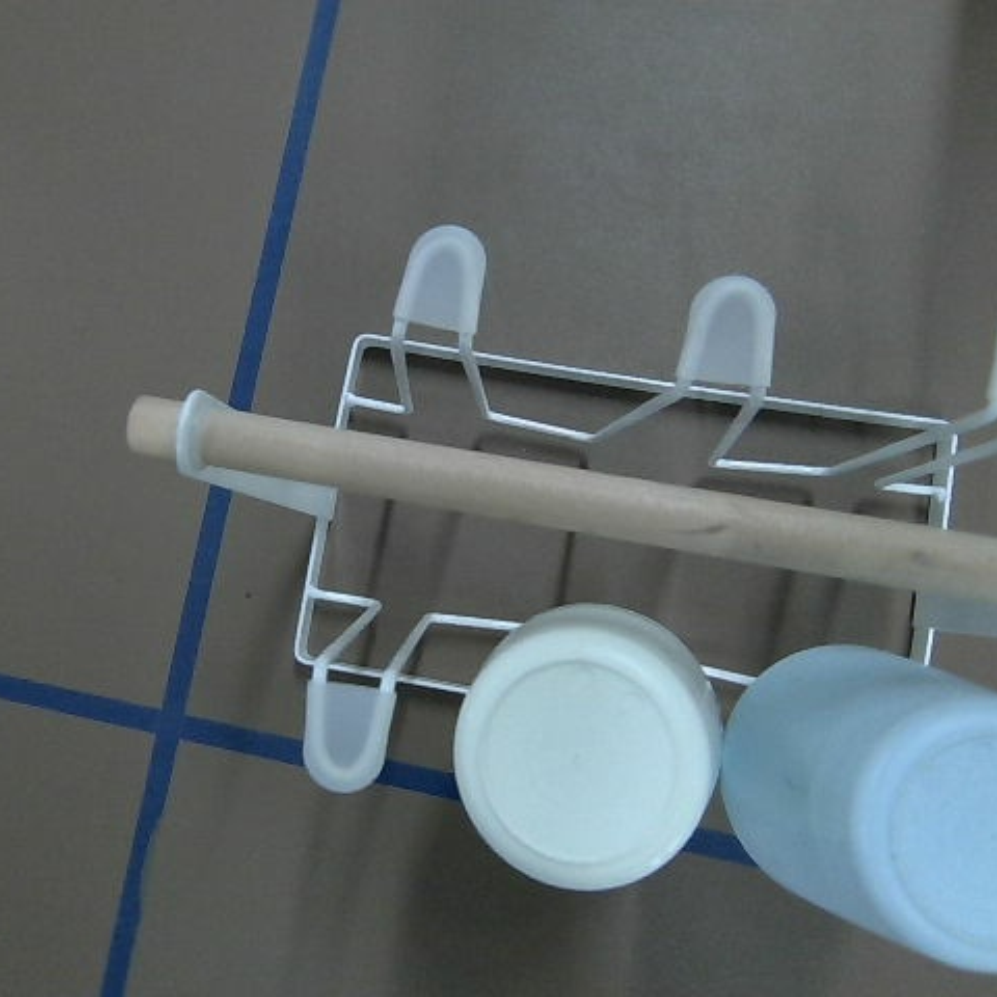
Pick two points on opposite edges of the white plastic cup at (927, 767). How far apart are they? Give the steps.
Real span: about 6.1 cm
Opposite edges: (864, 928), (963, 679)
Span in pixels = sqrt((963 - 864)^2 + (928 - 679)^2) = 268 px
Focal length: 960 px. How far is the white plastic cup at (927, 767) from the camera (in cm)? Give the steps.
Distance = focal length * real span / span in pixels = 960 * 6.1 / 268 = 21.9 cm
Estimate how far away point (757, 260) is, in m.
0.378
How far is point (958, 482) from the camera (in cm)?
36.0
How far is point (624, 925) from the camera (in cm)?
35.9
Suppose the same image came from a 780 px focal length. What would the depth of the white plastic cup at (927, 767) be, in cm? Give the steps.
Distance = focal length * real span / span in pixels = 780 * 6.1 / 268 = 17.8 cm
